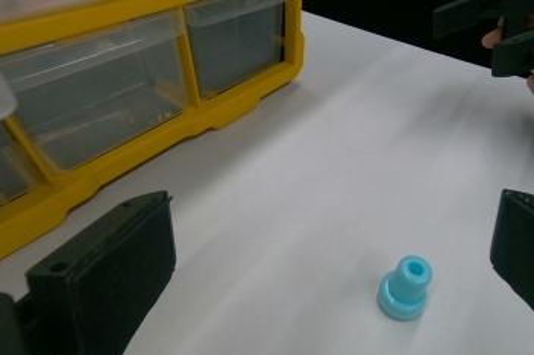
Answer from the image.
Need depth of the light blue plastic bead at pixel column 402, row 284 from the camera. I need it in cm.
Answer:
17
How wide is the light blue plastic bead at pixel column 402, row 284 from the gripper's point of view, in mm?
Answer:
24
